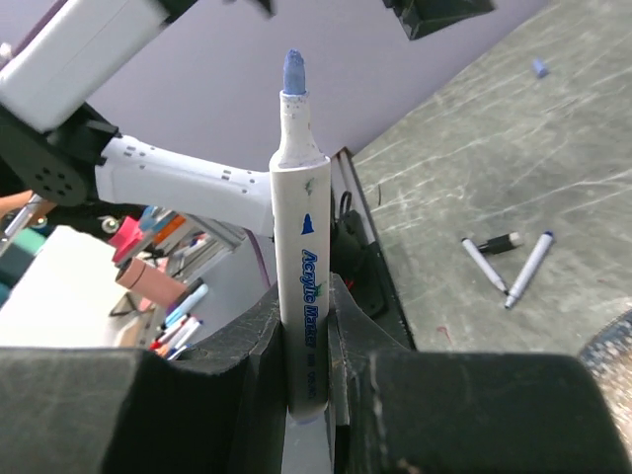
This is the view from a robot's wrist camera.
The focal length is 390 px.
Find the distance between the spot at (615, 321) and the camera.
Approx. 0.272 meters
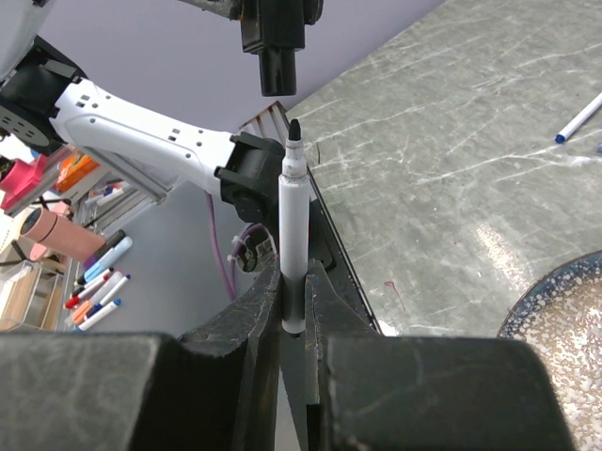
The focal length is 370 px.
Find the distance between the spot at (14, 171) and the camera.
Approx. 1.092 meters
